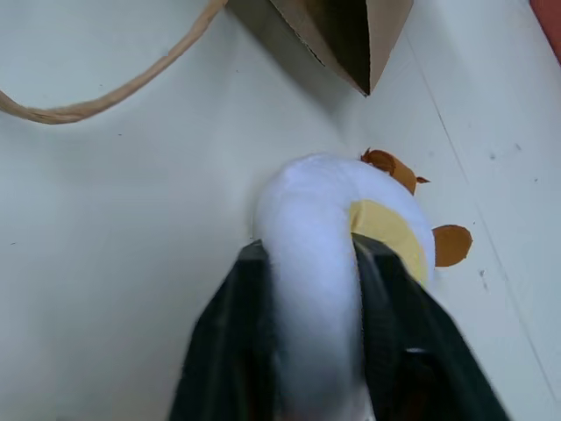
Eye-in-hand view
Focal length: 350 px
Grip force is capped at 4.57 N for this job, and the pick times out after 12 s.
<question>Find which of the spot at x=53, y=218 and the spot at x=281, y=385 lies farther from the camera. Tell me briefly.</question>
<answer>The spot at x=53, y=218 is more distant.</answer>
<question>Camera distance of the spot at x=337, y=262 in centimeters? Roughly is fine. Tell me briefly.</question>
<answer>Somewhere near 7 cm.</answer>
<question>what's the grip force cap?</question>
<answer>4.57 N</answer>
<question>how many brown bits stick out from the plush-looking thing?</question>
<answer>two</answer>
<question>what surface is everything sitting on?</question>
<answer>A plain white surface with a few scuffs and dark specks.</answer>
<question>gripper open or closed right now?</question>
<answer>closed on a soft white object</answer>
